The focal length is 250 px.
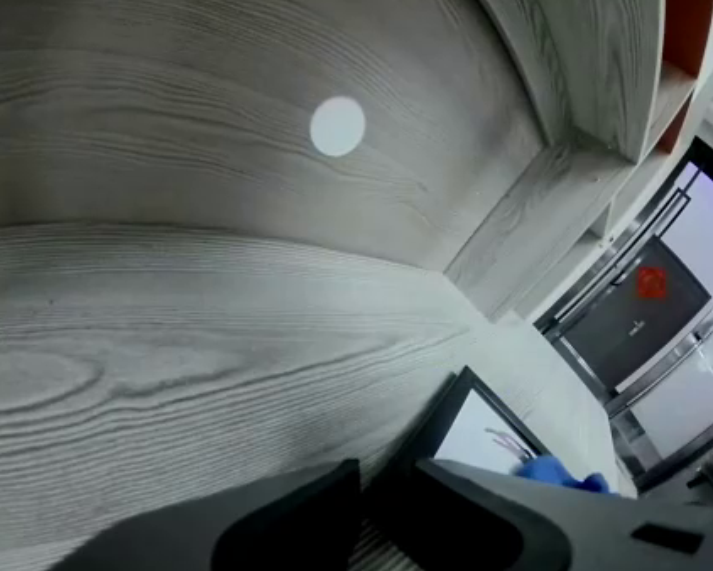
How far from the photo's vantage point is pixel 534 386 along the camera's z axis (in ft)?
0.90

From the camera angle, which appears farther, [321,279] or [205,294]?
[321,279]

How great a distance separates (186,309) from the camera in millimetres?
128

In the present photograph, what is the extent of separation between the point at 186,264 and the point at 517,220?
0.42 metres

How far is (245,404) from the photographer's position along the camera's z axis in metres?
0.10

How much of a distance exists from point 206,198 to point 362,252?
0.18 m

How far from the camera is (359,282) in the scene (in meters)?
0.25

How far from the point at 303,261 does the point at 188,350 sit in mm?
139

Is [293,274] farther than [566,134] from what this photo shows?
No

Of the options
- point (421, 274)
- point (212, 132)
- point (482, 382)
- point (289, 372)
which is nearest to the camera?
point (289, 372)

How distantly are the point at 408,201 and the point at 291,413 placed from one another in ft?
0.87

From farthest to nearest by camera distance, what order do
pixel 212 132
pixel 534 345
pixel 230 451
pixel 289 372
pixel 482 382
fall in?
pixel 534 345, pixel 482 382, pixel 212 132, pixel 289 372, pixel 230 451

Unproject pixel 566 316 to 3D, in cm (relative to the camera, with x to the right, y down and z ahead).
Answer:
(229.1, 24.1, 224.5)

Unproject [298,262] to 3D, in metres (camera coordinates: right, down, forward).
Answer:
(-0.051, -0.021, 0.229)

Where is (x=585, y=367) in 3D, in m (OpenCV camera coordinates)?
(2.707, 0.846, 2.207)

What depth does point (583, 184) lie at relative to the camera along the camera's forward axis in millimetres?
287

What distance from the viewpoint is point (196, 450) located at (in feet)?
0.25

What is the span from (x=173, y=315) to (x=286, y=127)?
15.4 cm

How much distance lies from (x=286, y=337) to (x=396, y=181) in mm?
206

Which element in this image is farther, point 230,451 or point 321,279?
point 321,279

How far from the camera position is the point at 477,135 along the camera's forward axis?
0.27 meters

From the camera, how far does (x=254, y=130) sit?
0.18 metres

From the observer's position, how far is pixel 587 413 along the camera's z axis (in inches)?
12.24
